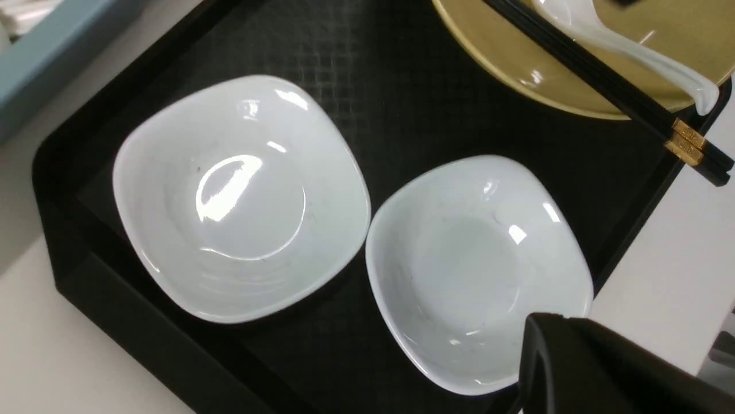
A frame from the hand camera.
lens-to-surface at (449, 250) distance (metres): 0.318
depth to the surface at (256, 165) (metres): 0.304
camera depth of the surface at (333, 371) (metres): 0.296
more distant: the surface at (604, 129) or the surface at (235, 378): surface at (604, 129)
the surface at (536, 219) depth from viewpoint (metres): 0.315
